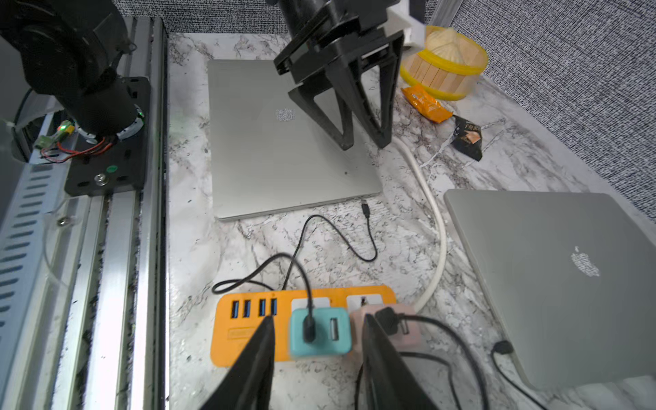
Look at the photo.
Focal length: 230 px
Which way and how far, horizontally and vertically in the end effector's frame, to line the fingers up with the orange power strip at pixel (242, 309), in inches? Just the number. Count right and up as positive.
[-2.6, -3.0]
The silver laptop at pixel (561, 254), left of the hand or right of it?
right
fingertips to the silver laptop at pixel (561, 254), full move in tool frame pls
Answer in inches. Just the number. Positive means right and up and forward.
[12.5, -4.2, 7.1]
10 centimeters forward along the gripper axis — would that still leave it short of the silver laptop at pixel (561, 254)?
yes
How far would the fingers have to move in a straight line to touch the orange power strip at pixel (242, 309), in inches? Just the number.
4.8
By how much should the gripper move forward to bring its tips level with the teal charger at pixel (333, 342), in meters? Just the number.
0.033
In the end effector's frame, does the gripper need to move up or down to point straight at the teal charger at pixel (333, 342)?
down
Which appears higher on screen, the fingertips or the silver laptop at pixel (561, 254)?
the silver laptop at pixel (561, 254)
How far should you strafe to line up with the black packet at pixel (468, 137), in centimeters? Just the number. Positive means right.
25.1
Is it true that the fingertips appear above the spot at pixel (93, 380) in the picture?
yes
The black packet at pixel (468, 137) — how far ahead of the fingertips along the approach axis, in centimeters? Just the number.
33.7
